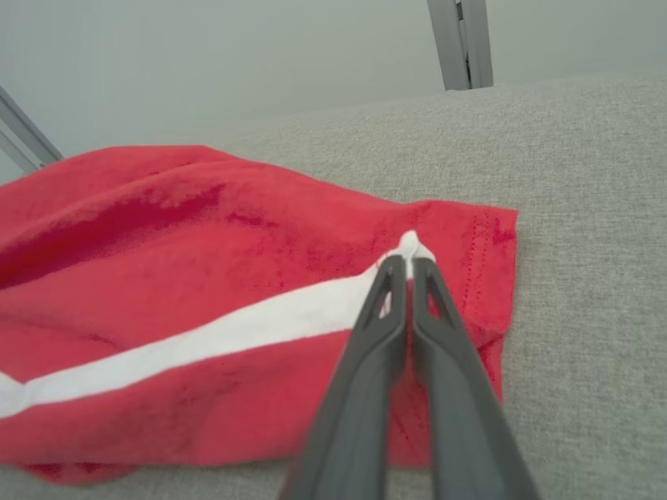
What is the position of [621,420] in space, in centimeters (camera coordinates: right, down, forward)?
(8.1, 4.9, 10.2)

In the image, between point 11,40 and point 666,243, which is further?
point 11,40

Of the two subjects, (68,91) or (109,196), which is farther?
(68,91)

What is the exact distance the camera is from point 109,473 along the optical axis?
0.16 meters

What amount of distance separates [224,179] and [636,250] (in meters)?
0.17

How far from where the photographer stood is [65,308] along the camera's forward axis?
0.569 ft

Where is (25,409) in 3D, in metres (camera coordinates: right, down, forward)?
(-0.108, 0.056, 0.156)

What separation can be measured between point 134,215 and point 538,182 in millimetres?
184

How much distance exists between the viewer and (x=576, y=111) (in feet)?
0.71

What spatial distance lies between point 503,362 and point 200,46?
2.402ft

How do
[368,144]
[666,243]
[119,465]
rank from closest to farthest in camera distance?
[666,243] → [119,465] → [368,144]

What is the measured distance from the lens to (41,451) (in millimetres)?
149

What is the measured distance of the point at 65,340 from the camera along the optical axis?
0.564ft

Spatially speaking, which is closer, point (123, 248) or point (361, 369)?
point (361, 369)

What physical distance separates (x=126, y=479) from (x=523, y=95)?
11.97 inches

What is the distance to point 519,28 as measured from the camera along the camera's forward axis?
483 millimetres

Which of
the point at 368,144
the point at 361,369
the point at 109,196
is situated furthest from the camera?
the point at 368,144

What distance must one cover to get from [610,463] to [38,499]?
8.07 inches

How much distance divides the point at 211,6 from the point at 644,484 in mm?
742

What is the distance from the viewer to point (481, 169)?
20.3cm

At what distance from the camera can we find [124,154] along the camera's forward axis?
8.41 inches

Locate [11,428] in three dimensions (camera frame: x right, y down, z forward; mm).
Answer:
(-111, 62, 153)

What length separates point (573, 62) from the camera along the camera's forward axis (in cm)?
48.1
